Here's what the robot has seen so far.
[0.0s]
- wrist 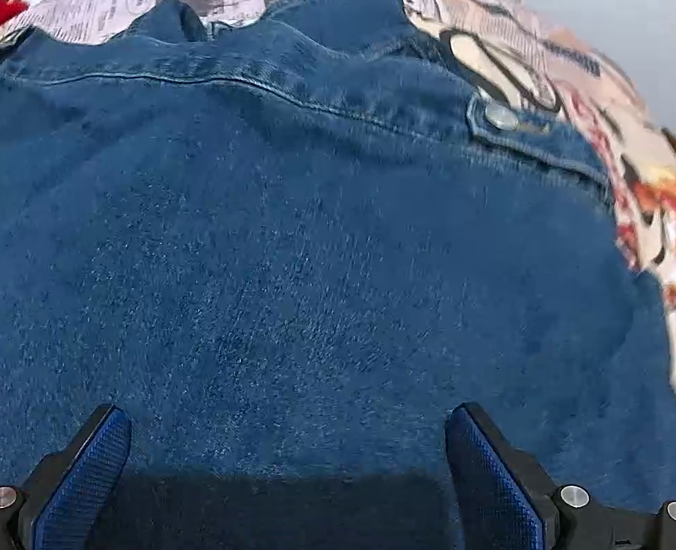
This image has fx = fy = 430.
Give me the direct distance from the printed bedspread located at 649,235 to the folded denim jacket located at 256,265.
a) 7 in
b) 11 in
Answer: b
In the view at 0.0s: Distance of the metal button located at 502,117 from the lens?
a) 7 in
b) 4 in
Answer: a
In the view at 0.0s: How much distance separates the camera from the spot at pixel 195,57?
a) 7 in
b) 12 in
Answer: a
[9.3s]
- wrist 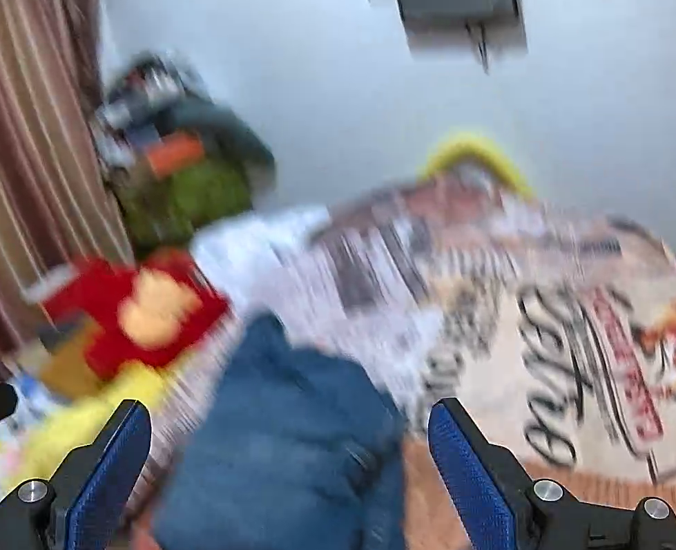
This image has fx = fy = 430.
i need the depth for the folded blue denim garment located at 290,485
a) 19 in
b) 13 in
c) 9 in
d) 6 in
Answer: b
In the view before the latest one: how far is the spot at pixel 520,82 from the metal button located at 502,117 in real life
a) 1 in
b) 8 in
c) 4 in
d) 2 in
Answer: c
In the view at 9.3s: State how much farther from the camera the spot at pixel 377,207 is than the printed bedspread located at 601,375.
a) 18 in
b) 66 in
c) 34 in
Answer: a
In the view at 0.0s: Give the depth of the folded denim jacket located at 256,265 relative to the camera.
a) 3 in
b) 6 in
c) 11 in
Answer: b
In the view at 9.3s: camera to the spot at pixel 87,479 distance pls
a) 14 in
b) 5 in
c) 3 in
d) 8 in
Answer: c
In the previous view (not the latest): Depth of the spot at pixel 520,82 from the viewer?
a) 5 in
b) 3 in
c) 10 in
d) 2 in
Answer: c
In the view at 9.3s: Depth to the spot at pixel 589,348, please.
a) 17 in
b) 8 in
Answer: a
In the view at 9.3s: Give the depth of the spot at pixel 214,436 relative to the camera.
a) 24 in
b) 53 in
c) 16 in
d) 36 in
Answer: c
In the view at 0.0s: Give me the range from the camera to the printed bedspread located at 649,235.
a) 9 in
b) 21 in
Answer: a
